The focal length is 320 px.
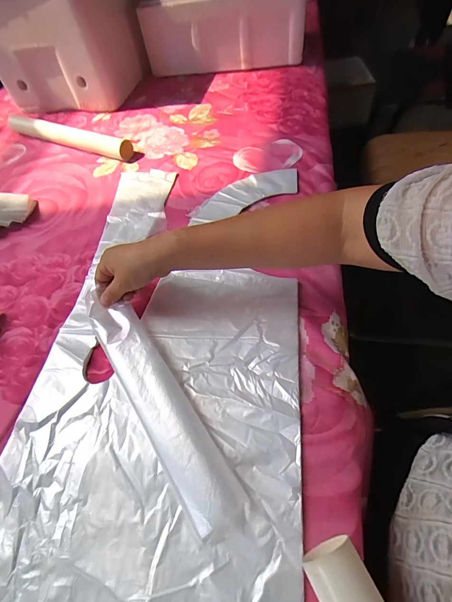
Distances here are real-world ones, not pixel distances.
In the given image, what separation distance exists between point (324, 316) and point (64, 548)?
350 mm

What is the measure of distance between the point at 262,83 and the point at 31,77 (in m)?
0.527

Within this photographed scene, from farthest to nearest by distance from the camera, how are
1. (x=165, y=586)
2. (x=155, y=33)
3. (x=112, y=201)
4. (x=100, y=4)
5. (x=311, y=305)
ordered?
(x=155, y=33) → (x=100, y=4) → (x=112, y=201) → (x=311, y=305) → (x=165, y=586)

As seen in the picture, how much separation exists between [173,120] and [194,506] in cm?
73.0

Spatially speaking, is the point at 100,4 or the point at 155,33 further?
the point at 155,33

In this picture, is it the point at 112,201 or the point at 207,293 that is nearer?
the point at 207,293

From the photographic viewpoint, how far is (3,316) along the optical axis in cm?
45.2

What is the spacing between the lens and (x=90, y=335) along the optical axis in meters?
0.410

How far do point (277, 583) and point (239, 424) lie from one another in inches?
5.00

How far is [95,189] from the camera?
0.599 m

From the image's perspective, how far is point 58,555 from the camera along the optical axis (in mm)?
284

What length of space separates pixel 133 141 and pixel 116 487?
2.071ft

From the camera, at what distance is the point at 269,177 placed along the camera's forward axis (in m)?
0.554

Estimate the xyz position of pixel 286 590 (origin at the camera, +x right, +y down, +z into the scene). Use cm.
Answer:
(4.8, 23.0, 25.7)

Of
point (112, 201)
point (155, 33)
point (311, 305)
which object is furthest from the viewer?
point (155, 33)

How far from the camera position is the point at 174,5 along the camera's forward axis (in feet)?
2.351

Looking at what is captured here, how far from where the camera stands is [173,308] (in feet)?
1.403

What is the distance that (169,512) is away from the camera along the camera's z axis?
0.974ft

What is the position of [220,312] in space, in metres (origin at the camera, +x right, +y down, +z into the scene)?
(-0.007, 0.015, 0.417)

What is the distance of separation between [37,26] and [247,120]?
456mm

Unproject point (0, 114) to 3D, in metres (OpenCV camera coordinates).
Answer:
(-0.572, -0.473, 0.821)

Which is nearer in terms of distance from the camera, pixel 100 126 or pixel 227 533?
pixel 227 533

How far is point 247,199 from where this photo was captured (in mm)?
533
